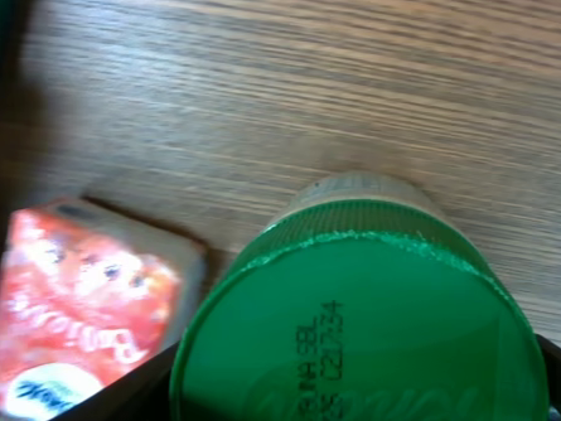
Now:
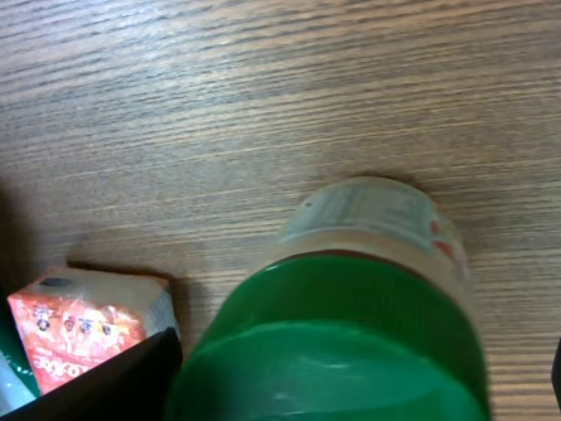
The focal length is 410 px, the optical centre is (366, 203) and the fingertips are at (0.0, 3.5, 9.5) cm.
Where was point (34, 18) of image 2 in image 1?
out of view
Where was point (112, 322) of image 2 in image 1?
[147, 273]
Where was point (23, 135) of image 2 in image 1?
[106, 39]
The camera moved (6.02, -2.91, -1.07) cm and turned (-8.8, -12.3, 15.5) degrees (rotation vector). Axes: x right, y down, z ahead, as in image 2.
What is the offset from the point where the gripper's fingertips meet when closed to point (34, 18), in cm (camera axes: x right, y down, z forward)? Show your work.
Match in image 1: out of view, so can't triangulate
Depth by eye ≈ 14.0 cm
Right of the camera ≈ -11.5 cm
Down from the camera ≈ -6.4 cm
Offset = (right, down, depth) - fingertips = (-11.5, -6.4, 14.0) - (0.0, 3.5, 9.5) = (-11.5, -9.9, 4.5) cm
Would the fingertips close on that exact spot? no
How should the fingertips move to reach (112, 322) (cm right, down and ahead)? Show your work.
Match in image 1: (147, 273)
Lens distortion: small
Without the rotation = (147, 273) rotated by (8.8, 12.3, -15.5) degrees = (268, 246)
Disparity in x = 268 - 112 = 156 px
Pixels from centre = 268 - 366 = -98 px
Depth = (focal length * move right - pixels from centre * move ahead) / disparity = (410 * 6.02 - (-98) * (-1.07)) / 156 = (2468.2 - 104.86) / 156 = 2363.34 / 156 = 15.1 cm
Right of the camera = (x - centre x) * depth / focal length = (112 - 366) * 15.1 / 410 = -9.4 cm
Down from the camera = (y - centre y) * depth / focal length = (322 - 203) * 15.1 / 410 = 4.4 cm
Offset = (right, down, depth) - fingertips = (-9.4, 4.4, 15.1) - (0.0, 3.5, 9.5) = (-9.4, 0.9, 5.6) cm
Would the fingertips close on that exact spot? no
